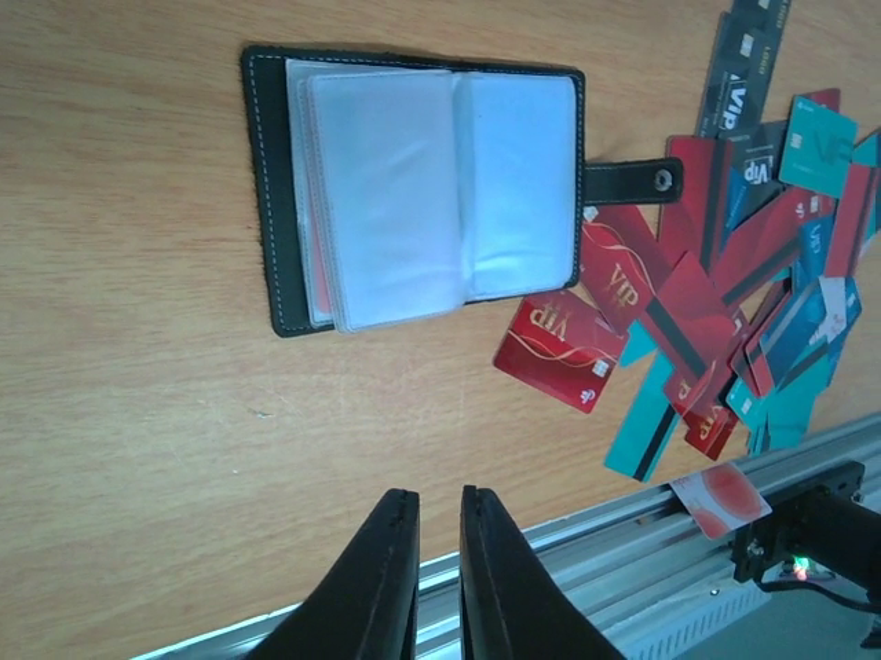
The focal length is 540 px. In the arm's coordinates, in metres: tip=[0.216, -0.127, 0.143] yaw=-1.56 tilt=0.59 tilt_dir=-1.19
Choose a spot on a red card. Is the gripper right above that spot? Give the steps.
Red card: pixel (560, 349)
Where the gripper would land: (254, 338)
Offset right in the image ≈ 0.160 m
Offset up in the image ≈ -0.028 m
Image right, in the arm's axes = (cos(yaw), sin(yaw)) = (cos(-1.56), sin(-1.56)) = (0.011, -1.000)
Image up, in the arm's axes = (-sin(yaw), cos(yaw)) = (1.000, 0.011)
Move = offset right · image right + offset up · image up = 0.160 · (0.011, -1.000) + (-0.028) · (1.000, 0.011) = (-0.026, -0.160) m
New position = tip + move = (0.216, -0.127) + (-0.026, -0.160) = (0.190, -0.287) m
Length of the move = √((-0.026)² + (-0.160)²) = 0.162 m
Lined up (within 0.02 m)? 0.162 ≥ 0.02, so no
